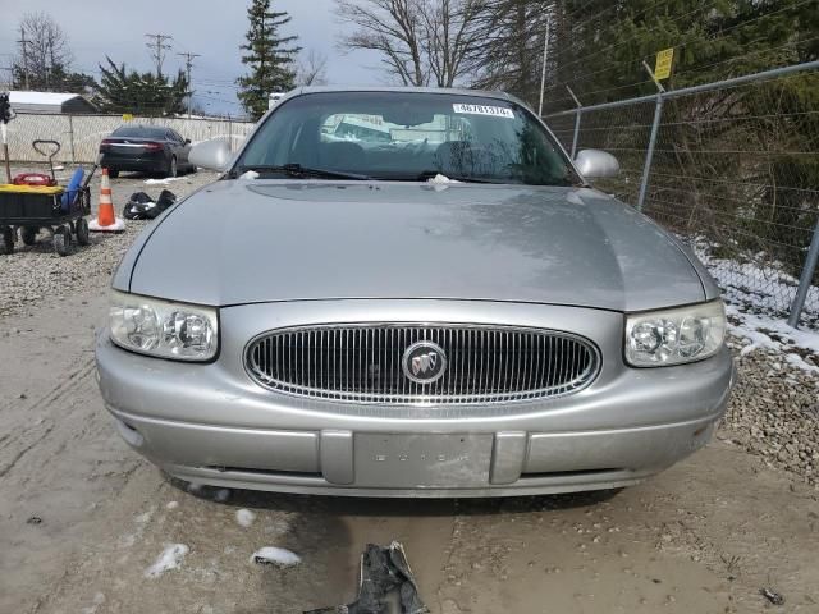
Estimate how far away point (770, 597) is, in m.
1.956
